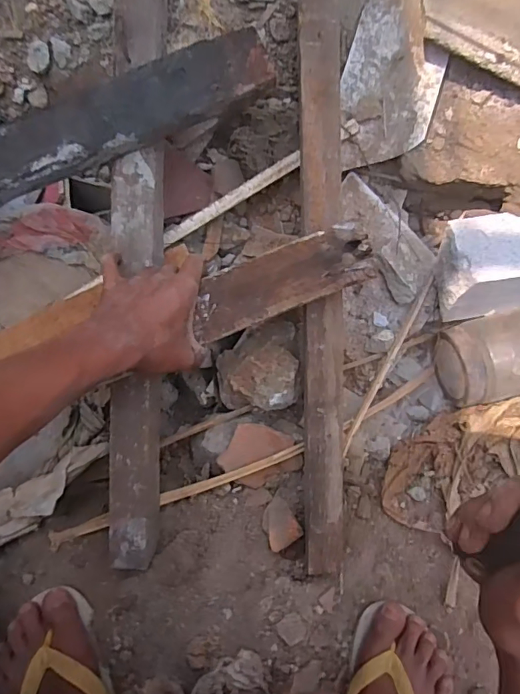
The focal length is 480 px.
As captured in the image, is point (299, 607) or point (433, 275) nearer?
point (299, 607)

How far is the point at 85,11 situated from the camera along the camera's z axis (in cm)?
52.8

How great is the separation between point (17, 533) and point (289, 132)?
528 mm

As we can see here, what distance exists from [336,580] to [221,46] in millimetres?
538

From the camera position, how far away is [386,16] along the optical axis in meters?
0.518

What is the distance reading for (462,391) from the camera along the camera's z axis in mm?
542

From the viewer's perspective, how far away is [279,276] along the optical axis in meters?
0.450

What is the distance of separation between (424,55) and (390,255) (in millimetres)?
207

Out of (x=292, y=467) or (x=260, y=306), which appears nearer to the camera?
(x=260, y=306)

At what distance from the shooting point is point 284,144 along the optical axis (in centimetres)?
55.1

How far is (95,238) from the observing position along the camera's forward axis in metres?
0.582

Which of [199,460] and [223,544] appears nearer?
[223,544]

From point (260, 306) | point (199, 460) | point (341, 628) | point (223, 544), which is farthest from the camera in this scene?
point (199, 460)

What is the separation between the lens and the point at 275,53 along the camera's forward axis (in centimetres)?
53.3

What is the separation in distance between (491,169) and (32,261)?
0.540 metres

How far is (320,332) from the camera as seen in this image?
1.614 feet

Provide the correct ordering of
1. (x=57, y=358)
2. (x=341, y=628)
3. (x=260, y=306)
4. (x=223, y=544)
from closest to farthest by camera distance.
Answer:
(x=57, y=358) < (x=260, y=306) < (x=341, y=628) < (x=223, y=544)

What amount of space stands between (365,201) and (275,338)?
0.202 m

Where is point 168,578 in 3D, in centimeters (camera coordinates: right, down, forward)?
(-9.8, 25.1, 51.5)

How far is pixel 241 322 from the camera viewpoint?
1.473 feet

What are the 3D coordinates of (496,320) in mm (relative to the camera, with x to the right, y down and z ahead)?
(275, -30, 543)

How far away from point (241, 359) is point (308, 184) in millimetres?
196

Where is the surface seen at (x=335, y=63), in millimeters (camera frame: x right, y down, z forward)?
(74, -273, 481)
